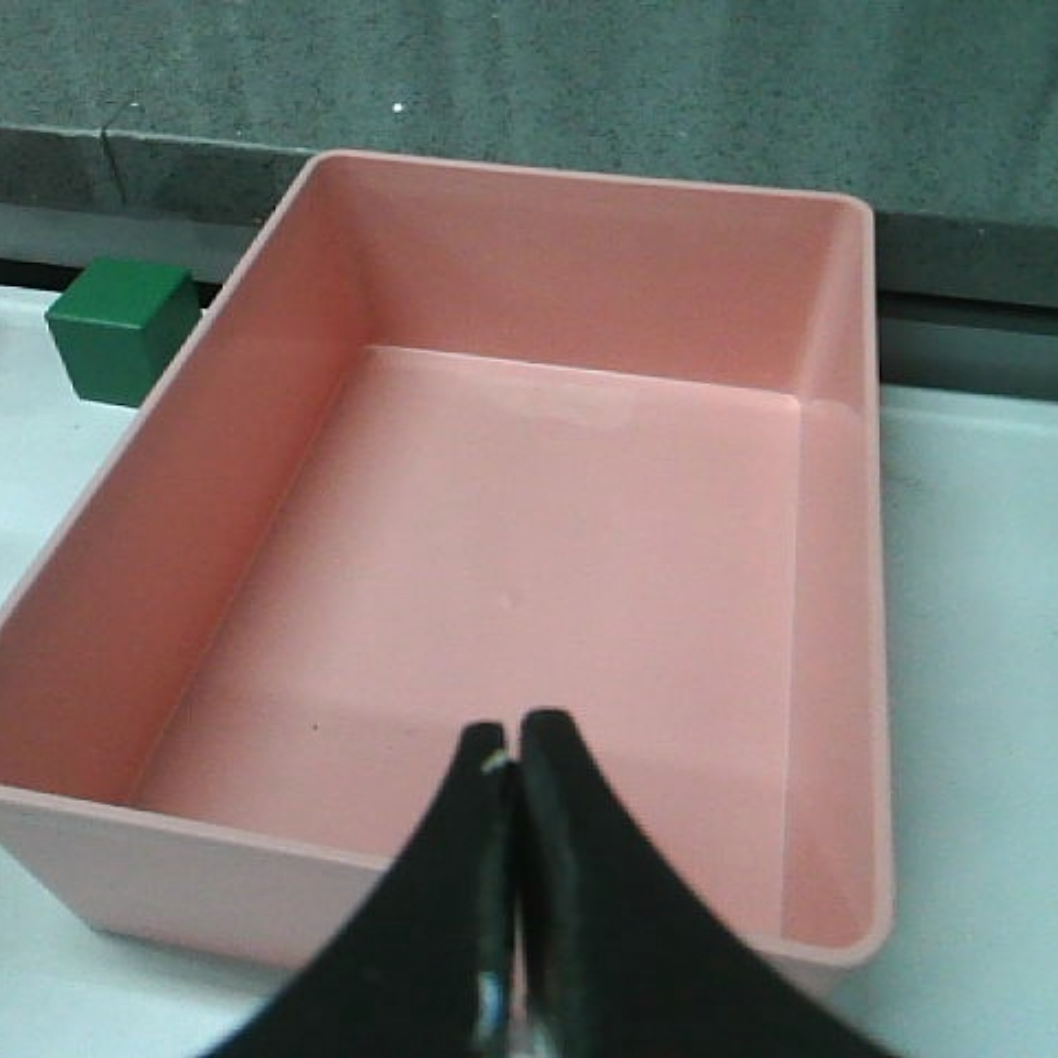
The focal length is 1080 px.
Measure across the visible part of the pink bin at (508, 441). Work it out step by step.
True size: about 24.0 cm
Edge pixels: (51, 544), (881, 587)
Size in pixels = sqrt((881 - 51)^2 + (587 - 544)^2) = 831 px
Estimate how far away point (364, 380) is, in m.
0.524
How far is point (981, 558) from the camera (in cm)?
45.0
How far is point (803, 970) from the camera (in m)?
0.238
